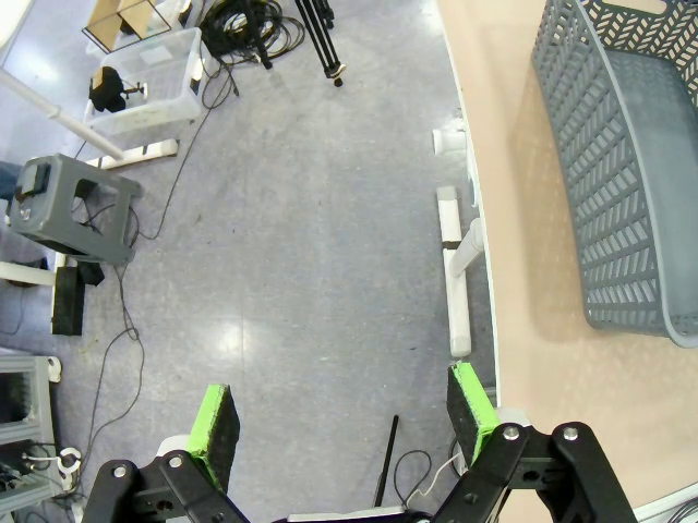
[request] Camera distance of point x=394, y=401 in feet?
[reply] 3.7 ft
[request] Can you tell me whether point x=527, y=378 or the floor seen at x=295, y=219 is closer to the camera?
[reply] point x=527, y=378
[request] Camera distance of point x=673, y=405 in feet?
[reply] 0.8 ft
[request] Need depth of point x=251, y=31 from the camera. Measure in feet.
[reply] 4.2 ft
